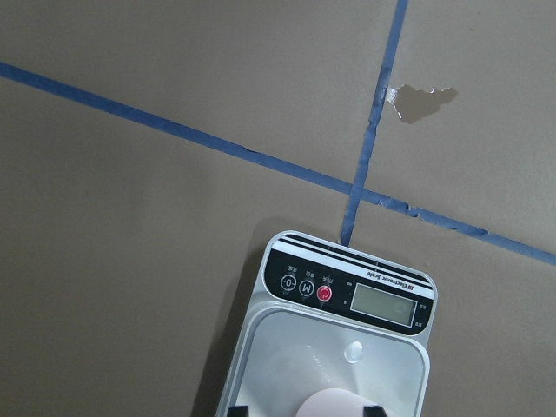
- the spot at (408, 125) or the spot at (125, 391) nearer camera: spot at (125, 391)
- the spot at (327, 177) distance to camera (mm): 336
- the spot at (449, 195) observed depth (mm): 362
